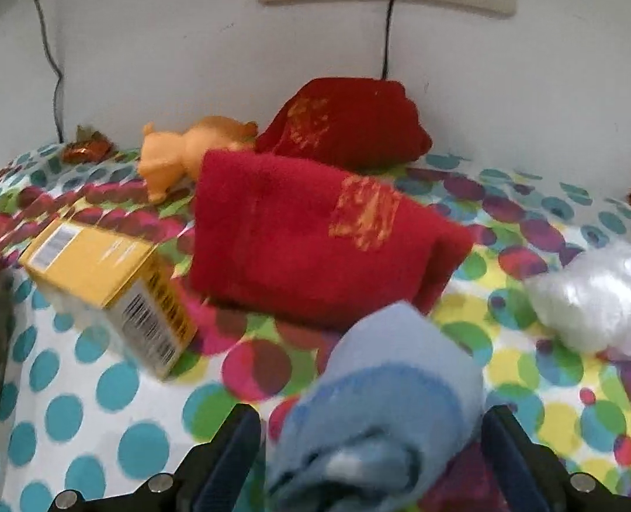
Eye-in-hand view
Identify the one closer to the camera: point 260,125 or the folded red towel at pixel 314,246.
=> the folded red towel at pixel 314,246
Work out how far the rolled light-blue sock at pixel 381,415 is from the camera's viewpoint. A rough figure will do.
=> about 7 cm
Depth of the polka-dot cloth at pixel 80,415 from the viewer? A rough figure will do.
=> about 13 cm
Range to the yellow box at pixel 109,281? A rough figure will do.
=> about 11 cm
